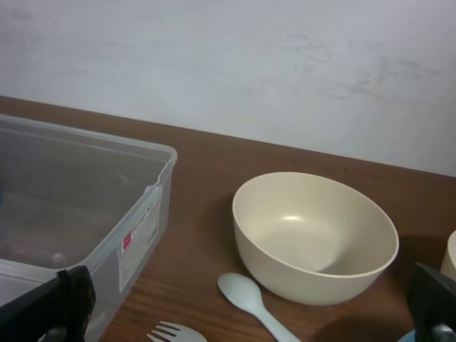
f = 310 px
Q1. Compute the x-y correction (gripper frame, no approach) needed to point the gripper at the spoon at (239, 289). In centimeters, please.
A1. left 0.3 centimeters, down 15.4 centimeters

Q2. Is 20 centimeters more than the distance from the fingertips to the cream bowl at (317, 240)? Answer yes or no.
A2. no

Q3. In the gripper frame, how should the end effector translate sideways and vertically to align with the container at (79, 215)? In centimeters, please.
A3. left 19.5 centimeters, down 12.9 centimeters

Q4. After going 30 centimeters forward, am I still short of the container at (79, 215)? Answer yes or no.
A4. no

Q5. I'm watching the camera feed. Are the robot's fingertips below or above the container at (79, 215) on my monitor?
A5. below

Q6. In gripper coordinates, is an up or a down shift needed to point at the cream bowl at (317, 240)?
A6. down

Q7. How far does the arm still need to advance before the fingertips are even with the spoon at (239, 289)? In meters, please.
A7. 0.147 meters

